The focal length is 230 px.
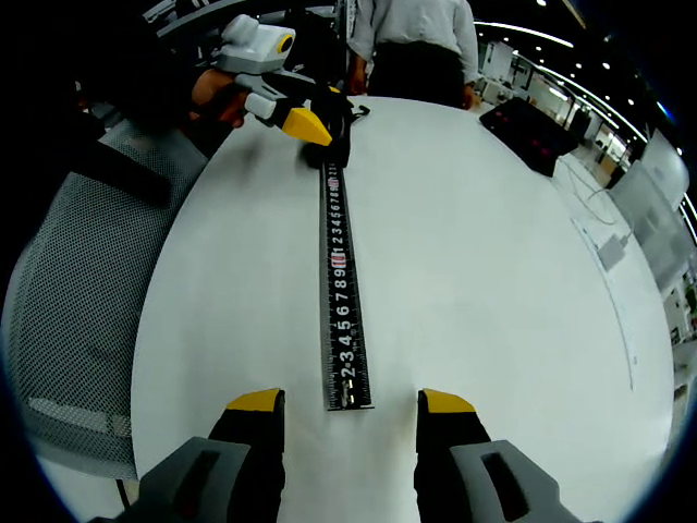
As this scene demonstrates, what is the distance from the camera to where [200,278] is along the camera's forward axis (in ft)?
0.579

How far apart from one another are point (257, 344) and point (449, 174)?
0.284 meters

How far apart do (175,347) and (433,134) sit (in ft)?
1.498

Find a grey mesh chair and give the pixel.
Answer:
(76, 316)

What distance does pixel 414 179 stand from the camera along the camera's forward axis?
0.810 feet

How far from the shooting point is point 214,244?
197 millimetres

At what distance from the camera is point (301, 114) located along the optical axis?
152 mm

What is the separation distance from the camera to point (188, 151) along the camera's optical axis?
26.1 centimetres

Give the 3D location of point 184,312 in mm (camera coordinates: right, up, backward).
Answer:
(-143, -30, -159)

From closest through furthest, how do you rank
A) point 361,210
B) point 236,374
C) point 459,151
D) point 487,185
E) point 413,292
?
point 236,374 < point 413,292 < point 361,210 < point 487,185 < point 459,151

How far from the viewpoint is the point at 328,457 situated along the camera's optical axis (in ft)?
0.354

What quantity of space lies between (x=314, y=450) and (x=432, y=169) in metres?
0.315

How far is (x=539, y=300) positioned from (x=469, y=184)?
0.166m

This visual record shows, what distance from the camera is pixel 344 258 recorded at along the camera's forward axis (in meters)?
0.174

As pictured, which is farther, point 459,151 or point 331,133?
point 459,151

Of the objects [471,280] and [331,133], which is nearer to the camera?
[471,280]

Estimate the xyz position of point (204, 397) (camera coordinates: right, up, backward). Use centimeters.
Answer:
(-10.5, -8.5, -12.3)

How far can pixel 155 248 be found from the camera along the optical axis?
0.665 ft
